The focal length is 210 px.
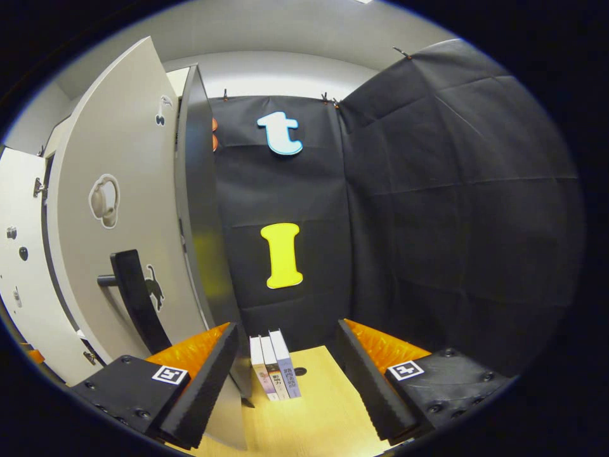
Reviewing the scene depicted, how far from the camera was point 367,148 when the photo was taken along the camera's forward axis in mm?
803

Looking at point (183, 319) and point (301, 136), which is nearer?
point (183, 319)

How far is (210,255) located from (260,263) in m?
0.39

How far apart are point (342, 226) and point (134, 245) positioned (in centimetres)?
87.9

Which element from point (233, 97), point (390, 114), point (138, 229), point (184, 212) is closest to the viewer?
point (138, 229)

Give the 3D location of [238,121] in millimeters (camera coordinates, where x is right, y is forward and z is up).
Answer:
(-295, 801, 581)

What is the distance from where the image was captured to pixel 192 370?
0.06 meters

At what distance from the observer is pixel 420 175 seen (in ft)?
1.91

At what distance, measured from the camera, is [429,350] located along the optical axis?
509mm

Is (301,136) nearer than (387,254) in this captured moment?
No

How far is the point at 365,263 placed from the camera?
2.919 ft

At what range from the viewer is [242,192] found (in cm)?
76.9

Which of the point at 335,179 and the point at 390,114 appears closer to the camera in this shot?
the point at 390,114

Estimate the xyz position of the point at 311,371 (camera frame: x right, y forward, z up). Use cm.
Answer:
(4.1, 54.6, -57.0)

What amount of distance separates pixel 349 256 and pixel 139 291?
0.93 meters

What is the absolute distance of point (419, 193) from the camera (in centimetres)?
60.0

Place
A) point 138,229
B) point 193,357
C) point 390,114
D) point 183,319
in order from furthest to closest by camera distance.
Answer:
point 390,114, point 183,319, point 138,229, point 193,357

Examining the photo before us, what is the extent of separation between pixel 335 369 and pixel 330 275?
19.22 inches

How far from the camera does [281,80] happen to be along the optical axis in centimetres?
93.2

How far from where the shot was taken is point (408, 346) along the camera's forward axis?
85mm

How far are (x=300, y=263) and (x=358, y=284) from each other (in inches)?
12.87

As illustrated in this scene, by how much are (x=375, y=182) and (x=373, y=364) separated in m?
0.82

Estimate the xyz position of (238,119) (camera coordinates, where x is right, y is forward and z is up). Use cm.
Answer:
(-29.8, 80.4, 60.2)
